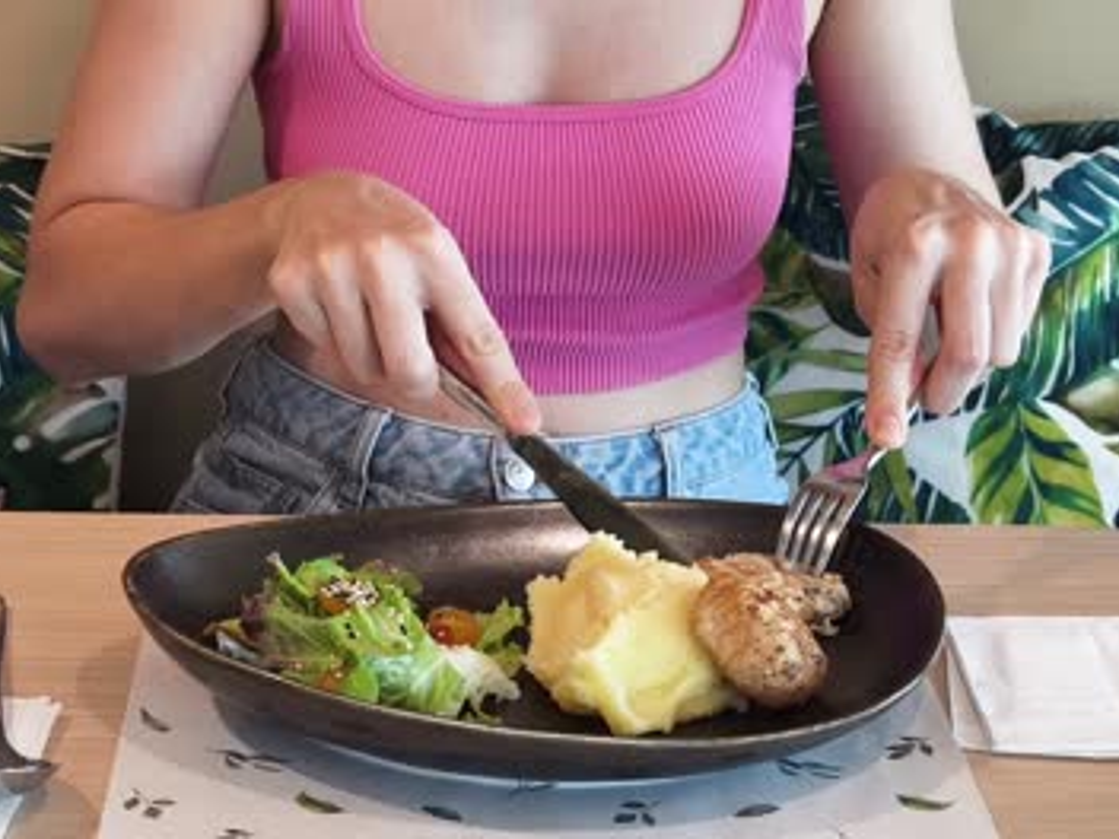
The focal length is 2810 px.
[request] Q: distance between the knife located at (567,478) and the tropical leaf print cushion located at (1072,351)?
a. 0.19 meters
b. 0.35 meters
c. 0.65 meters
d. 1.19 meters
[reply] c
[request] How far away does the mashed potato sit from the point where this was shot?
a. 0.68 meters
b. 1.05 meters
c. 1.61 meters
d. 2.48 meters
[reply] b
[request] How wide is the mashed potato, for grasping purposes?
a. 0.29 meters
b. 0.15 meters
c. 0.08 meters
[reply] c
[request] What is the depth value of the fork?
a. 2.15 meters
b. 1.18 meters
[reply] b
